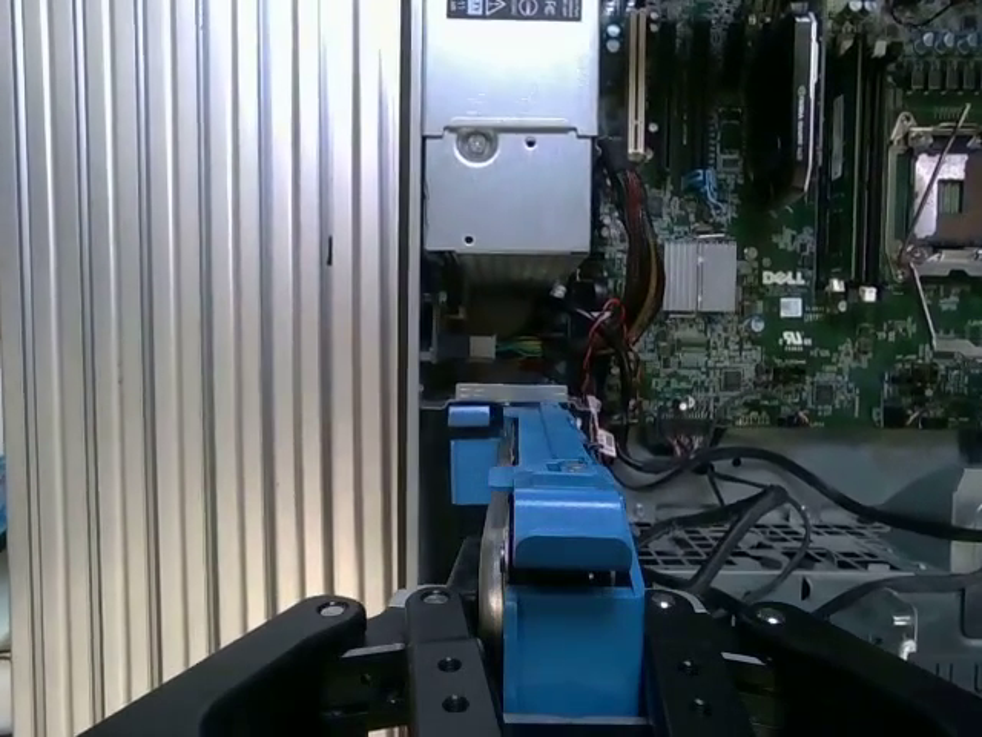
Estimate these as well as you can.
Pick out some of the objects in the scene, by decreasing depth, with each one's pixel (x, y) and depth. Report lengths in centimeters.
black cable: [626, 458]; 37.4 cm
black cable: [663, 470]; 37.0 cm
cpu socket: [933, 208]; 36.9 cm
green motherboard: [858, 297]; 35.6 cm
black cable: [761, 593]; 30.0 cm
black cable: [933, 582]; 26.1 cm

